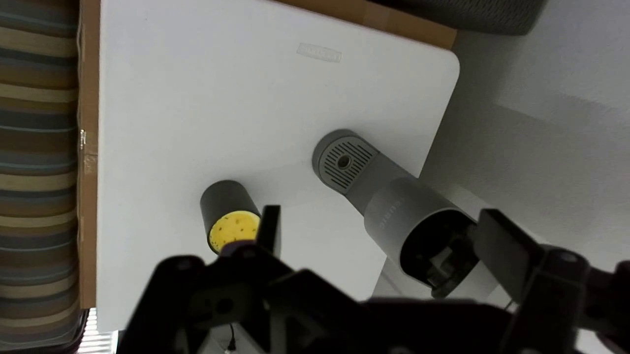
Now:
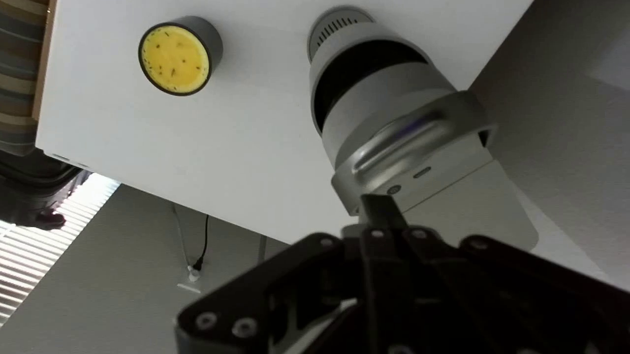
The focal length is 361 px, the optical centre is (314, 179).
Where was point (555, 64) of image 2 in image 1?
[469, 98]
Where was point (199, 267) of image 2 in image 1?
[233, 347]
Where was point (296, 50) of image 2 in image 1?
[303, 173]
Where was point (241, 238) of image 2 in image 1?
hidden
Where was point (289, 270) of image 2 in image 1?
on the gripper
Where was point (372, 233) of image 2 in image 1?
on the gripper
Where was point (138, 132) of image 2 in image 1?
hidden
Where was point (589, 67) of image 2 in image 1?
[496, 100]
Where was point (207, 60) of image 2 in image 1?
[260, 221]
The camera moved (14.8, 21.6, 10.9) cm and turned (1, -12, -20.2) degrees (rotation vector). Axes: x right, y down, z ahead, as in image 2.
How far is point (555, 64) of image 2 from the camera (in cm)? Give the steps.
Same point in image 1: (469, 98)
Lens distortion: small
Without the rotation = (469, 98) rotated by (-1, 12, 20.2) degrees = (588, 175)
Shift in y = 175 − 64 = 111 px
Pixels from centre = 175 − 179 = -4 px
Depth = (focal length × move down − pixels from centre × move ahead) / shift = (361 × 21.6 − (-4) × 10.9) / 111 = (7797.6 − (-43.6)) / 111 = 7841.2 / 111 = 70.6 cm
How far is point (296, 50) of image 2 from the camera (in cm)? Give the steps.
Same point in image 1: (303, 173)
Lens distortion: small
Without the rotation = (303, 173) rotated by (-1, 12, 20.2) degrees = (379, 189)
Shift in y = 189 − 50 = 139 px
Pixels from centre = 189 − 179 = 10 px
Depth = (focal length × move down − pixels from centre × move ahead) / shift = (361 × 21.6 − 10 × 10.9) / 139 = (7797.6 − 109) / 139 = 7688.6 / 139 = 55.3 cm
